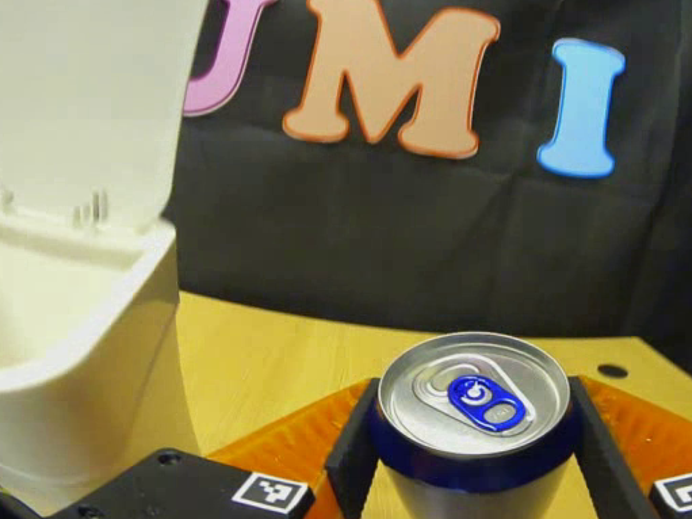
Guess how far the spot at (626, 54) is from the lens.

58.2 cm.

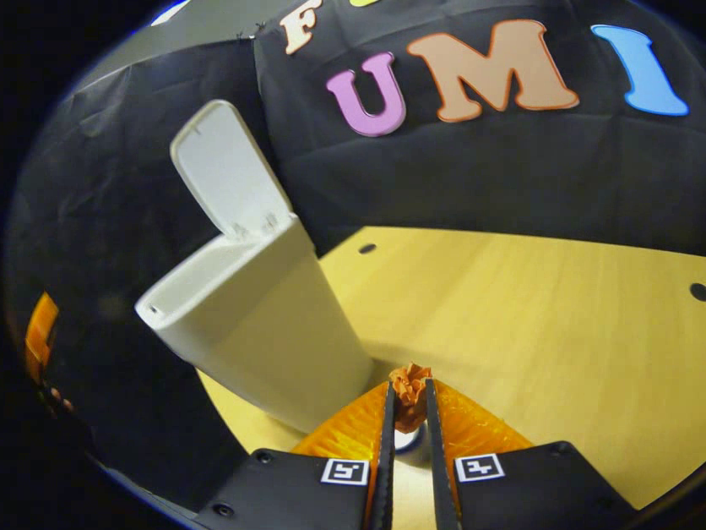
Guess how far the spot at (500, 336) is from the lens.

37.9 cm.

